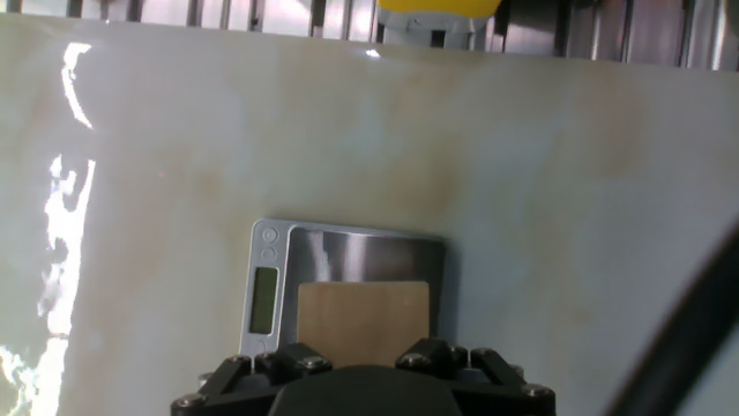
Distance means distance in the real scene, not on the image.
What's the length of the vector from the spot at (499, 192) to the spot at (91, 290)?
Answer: approx. 27.8 centimeters
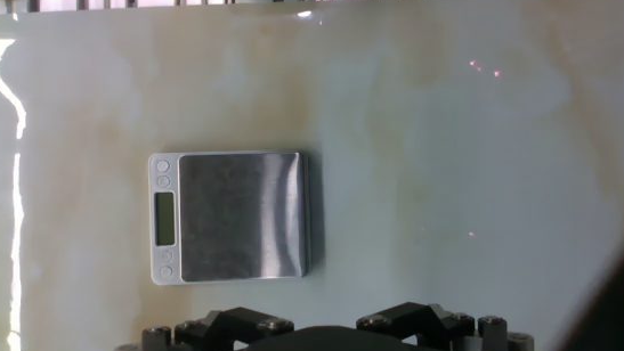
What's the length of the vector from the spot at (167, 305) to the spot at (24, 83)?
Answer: approx. 21.5 centimeters
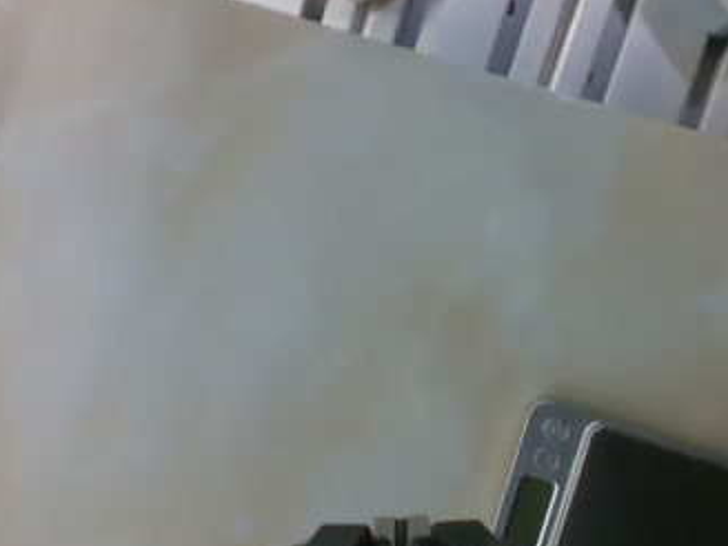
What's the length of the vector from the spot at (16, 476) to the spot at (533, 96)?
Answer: approx. 26.9 centimeters
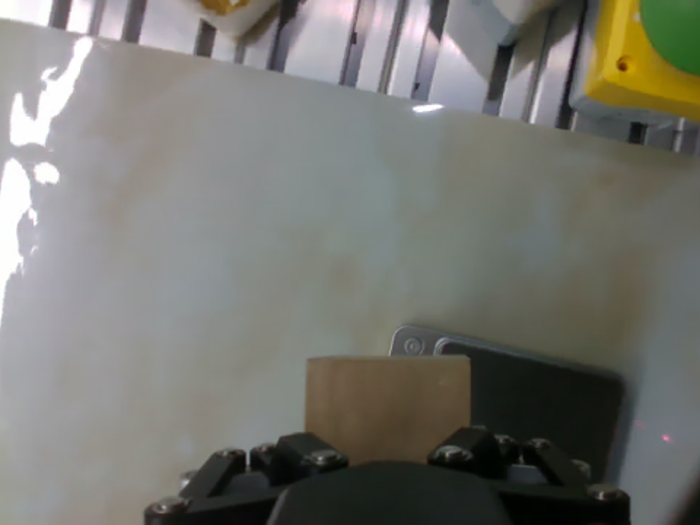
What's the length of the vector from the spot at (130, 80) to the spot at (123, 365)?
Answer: approx. 15.5 centimeters
